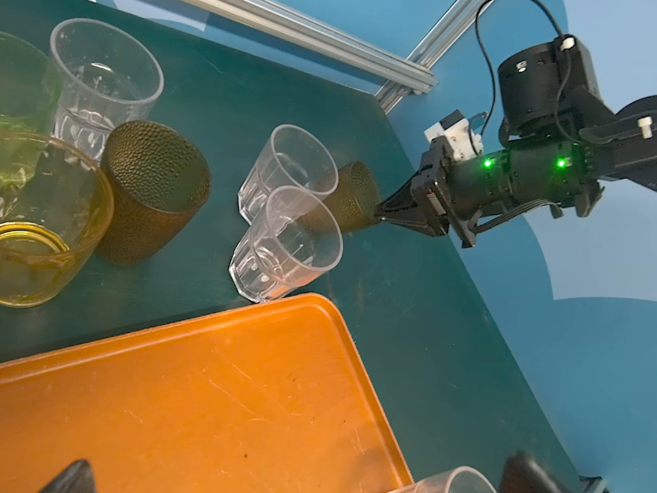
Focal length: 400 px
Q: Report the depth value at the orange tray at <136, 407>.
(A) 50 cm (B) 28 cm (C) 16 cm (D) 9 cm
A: (B)
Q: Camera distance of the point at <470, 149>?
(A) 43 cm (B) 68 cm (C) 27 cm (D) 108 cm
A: (A)
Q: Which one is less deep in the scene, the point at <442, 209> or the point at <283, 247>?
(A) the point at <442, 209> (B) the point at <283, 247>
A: (B)
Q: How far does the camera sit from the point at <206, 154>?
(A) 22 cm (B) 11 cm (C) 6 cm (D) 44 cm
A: (D)
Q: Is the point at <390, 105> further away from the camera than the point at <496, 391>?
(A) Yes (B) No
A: (A)
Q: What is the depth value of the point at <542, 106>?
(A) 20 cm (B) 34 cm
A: (B)
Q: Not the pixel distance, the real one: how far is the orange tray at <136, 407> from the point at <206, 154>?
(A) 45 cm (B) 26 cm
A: (B)
